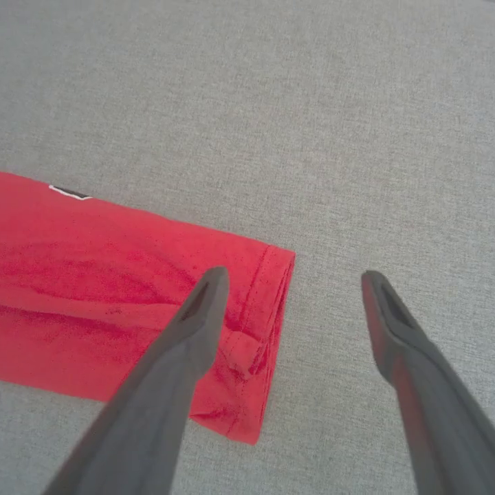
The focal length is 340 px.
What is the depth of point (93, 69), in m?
0.271
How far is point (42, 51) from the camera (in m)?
0.281
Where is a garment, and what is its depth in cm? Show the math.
Position in the image: (20, 280)
Endpoints: (24, 384), (73, 192)
Apparent size = sqrt((73 - 24)^2 + (384 - 192)^2) = 198 px
Real size ≈ 12.6 cm
Depth = focal length * real size / apparent size = 340 * 12.6 / 198 = 21.6 cm
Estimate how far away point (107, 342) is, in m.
0.211
